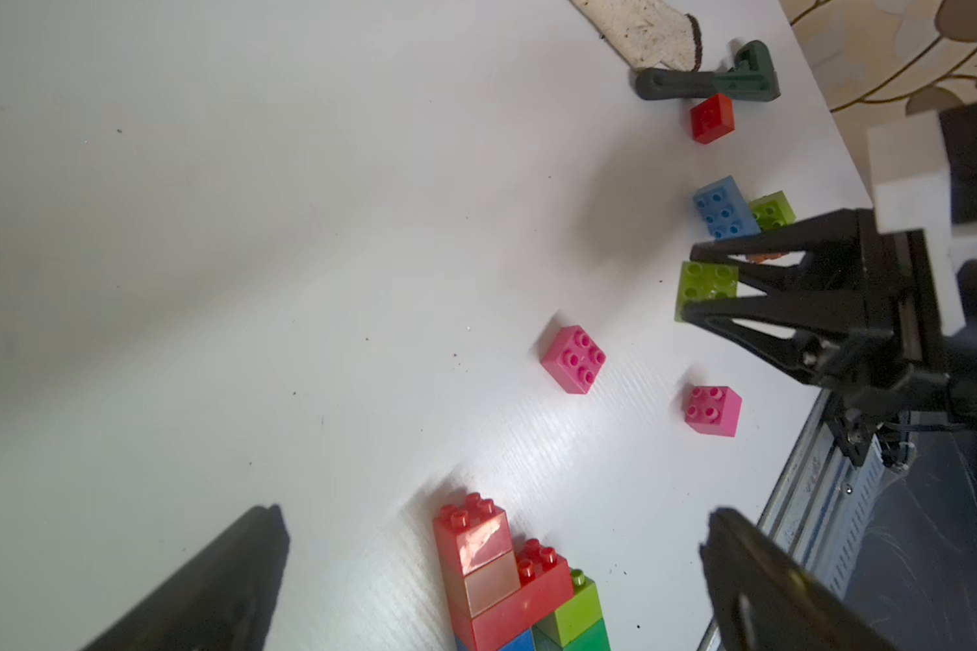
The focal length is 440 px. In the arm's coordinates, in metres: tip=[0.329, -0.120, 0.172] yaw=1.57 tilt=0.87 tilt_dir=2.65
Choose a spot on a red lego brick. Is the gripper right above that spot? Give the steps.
Red lego brick: at (472, 529)
Spot straight below the gripper: (349, 461)
Gap right in the image: about 0.058 m
Gap up in the image: about -0.032 m
Image right, in the arm's axes = (cos(yaw), sin(yaw)) = (cos(1.57), sin(1.57)) = (0.001, 1.000)
Image up, in the arm's axes = (-sin(yaw), cos(yaw)) = (-1.000, 0.001)
Move = gap right * image right + gap up * image up = 0.058 * (0.001, 1.000) + (-0.032) * (-1.000, 0.001) = (0.032, 0.058) m
New position = tip + move = (0.329, -0.120) + (0.032, 0.058) = (0.361, -0.062) m
Distance to move = sqrt(0.032^2 + 0.058^2) = 0.066 m
Lined up (within 0.02 m)? 0.066 >= 0.02, so no
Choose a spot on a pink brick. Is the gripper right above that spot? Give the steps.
Pink brick: at (571, 361)
Spot straight below the gripper: (349, 461)
Gap right in the image: about 0.134 m
Gap up in the image: about 0.052 m
Image right, in the arm's axes = (cos(yaw), sin(yaw)) = (cos(1.57), sin(1.57)) = (0.001, 1.000)
Image up, in the arm's axes = (-sin(yaw), cos(yaw)) = (-1.000, 0.001)
Move = gap right * image right + gap up * image up = 0.134 * (0.001, 1.000) + 0.052 * (-1.000, 0.001) = (-0.052, 0.134) m
New position = tip + move = (0.329, -0.120) + (-0.052, 0.134) = (0.277, 0.014) m
Distance to move = sqrt((-0.052)^2 + 0.134^2) = 0.144 m
Lined up (within 0.02 m)? 0.144 >= 0.02, so no
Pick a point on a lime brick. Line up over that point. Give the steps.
Lime brick: at (576, 616)
Spot straight below the gripper: (349, 461)
Gap right in the image: about 0.125 m
Gap up in the image: about -0.081 m
Image right, in the arm's axes = (cos(yaw), sin(yaw)) = (cos(1.57), sin(1.57)) = (0.001, 1.000)
Image up, in the arm's axes = (-sin(yaw), cos(yaw)) = (-1.000, 0.001)
Move = gap right * image right + gap up * image up = 0.125 * (0.001, 1.000) + (-0.081) * (-1.000, 0.001) = (0.081, 0.125) m
New position = tip + move = (0.329, -0.120) + (0.081, 0.125) = (0.410, 0.005) m
Distance to move = sqrt(0.081^2 + 0.125^2) = 0.149 m
Lined up to begin with (within 0.02 m)? 0.149 >= 0.02, so no
